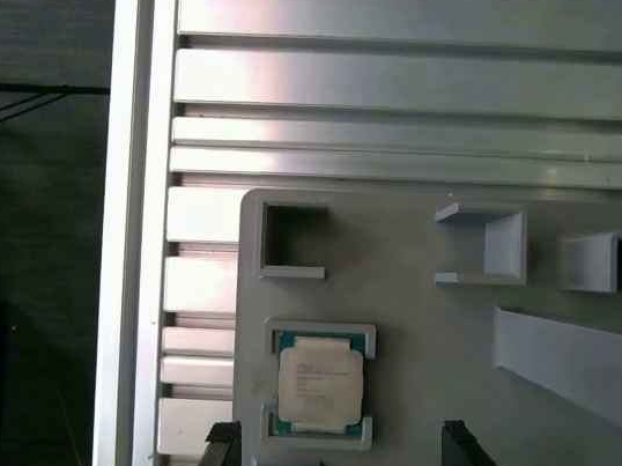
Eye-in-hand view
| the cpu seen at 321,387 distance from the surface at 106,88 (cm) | 107.2 |
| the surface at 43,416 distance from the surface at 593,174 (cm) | 123.6 |
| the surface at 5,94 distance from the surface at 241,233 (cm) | 108.5 |
